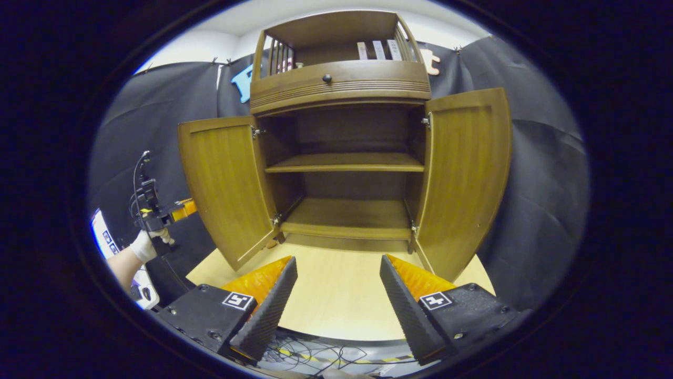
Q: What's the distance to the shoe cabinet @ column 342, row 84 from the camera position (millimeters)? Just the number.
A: 370
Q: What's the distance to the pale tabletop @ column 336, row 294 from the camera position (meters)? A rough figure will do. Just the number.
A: 0.45
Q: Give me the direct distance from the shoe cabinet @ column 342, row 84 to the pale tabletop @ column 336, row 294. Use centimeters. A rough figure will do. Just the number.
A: 71
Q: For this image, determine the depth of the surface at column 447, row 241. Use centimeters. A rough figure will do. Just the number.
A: 32
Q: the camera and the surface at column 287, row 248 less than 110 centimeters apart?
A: yes
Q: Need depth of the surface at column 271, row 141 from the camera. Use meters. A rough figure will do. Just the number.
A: 0.59
